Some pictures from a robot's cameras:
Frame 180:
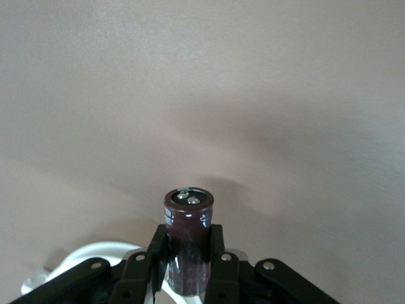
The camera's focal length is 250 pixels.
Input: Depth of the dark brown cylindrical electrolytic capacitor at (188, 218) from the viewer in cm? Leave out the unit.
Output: 13.6
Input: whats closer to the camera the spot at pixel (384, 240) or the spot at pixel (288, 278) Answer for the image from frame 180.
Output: spot at pixel (288, 278)
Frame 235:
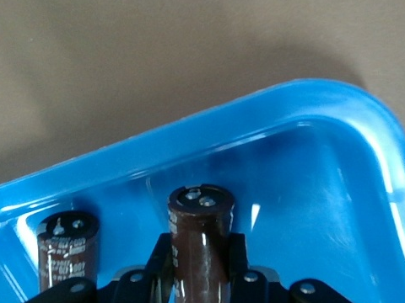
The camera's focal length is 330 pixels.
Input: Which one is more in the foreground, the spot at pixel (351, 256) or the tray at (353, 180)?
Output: tray at (353, 180)
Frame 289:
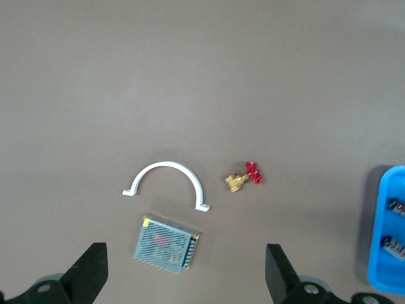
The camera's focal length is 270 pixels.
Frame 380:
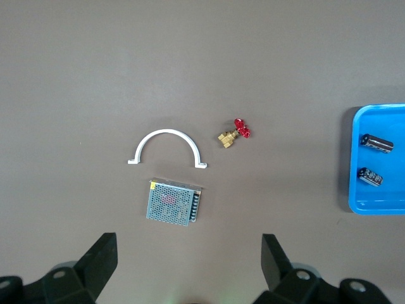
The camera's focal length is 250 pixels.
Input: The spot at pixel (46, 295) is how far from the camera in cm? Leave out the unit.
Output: 9.3
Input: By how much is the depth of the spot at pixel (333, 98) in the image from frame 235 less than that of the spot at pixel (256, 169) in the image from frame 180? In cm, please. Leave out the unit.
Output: 8.6
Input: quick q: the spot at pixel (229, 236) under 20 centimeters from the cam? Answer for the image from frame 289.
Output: no
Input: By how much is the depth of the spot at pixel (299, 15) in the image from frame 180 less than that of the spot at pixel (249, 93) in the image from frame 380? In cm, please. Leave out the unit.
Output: 42.9
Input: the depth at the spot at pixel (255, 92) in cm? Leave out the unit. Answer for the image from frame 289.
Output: 58.6
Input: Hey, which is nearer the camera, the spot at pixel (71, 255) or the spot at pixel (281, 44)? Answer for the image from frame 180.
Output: spot at pixel (281, 44)
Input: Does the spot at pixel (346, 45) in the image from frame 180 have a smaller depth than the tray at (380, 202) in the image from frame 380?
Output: yes
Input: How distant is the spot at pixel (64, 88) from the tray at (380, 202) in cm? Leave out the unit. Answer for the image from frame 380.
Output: 84.9
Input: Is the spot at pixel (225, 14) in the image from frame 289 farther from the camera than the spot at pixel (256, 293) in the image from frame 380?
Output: no
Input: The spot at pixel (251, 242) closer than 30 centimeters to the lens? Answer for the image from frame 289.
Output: no
